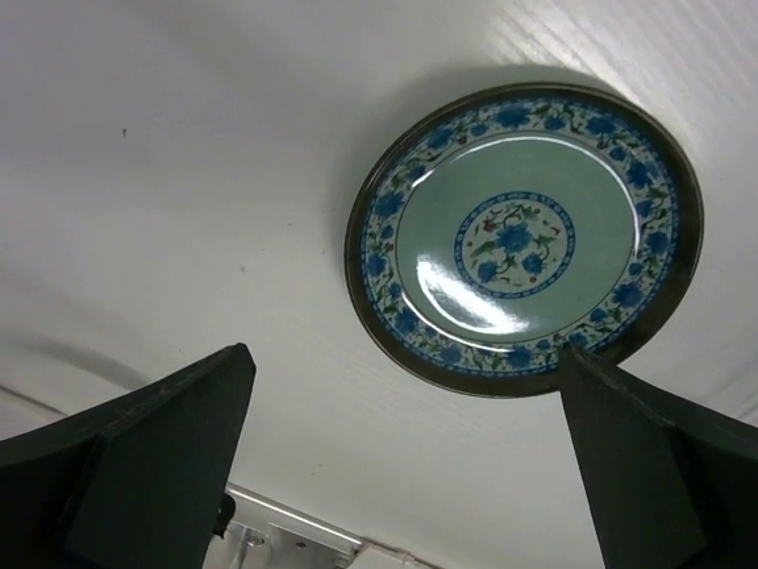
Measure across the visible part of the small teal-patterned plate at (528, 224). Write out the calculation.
True size ≈ 14.8 cm
Edge pixels: (357, 309), (689, 166)
Size in pixels = √((689 - 357)² + (309 - 166)²) = 361 px
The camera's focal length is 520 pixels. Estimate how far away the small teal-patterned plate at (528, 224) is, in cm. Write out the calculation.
Distance = focal length · true size / size in pixels = 520 · 14.8 / 361 = 21.3 cm
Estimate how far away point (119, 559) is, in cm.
8.4
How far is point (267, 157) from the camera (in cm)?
20.6
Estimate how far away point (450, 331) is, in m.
0.25
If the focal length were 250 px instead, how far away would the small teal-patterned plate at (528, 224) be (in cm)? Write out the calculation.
Distance = focal length · true size / size in pixels = 250 · 14.8 / 361 = 10.2 cm
